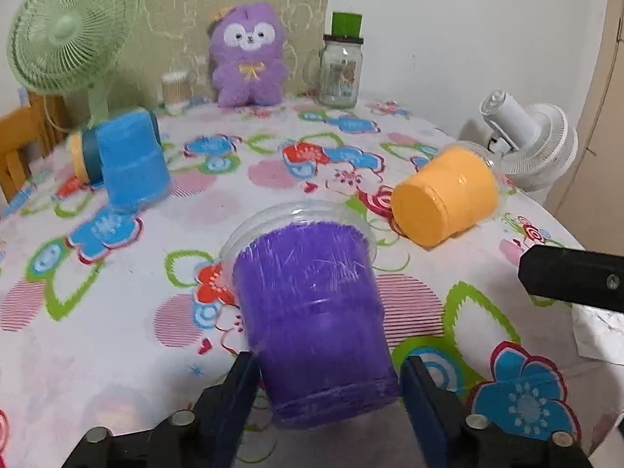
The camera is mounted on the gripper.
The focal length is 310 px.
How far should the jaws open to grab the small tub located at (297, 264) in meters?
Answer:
around 0.055 m
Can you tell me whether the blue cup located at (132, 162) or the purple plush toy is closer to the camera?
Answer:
the blue cup
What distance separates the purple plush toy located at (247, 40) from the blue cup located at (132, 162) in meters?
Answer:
around 0.375 m
